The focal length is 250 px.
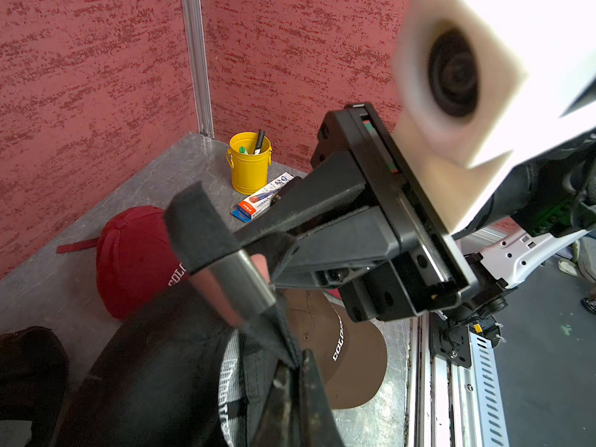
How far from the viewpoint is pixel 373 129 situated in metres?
0.132

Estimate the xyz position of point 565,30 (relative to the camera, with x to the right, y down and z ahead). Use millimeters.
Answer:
(46, -31, 43)

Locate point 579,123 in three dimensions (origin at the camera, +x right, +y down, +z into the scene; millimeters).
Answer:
(67, -22, 60)

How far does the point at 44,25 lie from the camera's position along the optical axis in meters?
0.374

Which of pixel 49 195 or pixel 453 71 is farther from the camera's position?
pixel 49 195

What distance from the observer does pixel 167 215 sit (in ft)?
0.235

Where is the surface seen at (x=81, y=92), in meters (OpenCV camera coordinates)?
(-0.395, -0.225, 0.452)

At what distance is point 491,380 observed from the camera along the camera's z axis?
448 mm

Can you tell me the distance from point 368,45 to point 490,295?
1.695 feet

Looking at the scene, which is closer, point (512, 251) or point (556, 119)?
point (556, 119)

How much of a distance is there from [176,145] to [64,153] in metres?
0.299

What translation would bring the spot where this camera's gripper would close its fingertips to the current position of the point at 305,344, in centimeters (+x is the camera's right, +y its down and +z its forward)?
(1.1, 10.1, 24.2)

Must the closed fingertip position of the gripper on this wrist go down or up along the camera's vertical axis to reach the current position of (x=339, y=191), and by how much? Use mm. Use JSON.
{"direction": "up", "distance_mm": 63}

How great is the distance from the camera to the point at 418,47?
0.228ft

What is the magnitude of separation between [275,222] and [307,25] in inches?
24.53

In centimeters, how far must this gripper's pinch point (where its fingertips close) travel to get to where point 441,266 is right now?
7.3

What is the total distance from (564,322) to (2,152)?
1.084 metres

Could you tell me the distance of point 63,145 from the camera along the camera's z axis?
454 mm

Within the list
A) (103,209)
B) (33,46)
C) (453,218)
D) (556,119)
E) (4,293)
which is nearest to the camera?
(556,119)

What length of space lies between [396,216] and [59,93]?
22.91 inches

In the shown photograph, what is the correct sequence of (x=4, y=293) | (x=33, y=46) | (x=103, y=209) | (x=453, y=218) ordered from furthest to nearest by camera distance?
(x=103, y=209) → (x=4, y=293) → (x=33, y=46) → (x=453, y=218)

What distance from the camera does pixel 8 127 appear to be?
374mm

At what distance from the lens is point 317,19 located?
552 millimetres

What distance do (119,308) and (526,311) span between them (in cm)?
79.8

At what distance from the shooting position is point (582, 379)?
1.556ft

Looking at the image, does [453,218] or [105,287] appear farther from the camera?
[105,287]

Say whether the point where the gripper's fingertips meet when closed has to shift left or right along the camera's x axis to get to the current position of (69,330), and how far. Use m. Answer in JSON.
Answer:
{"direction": "left", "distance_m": 0.362}
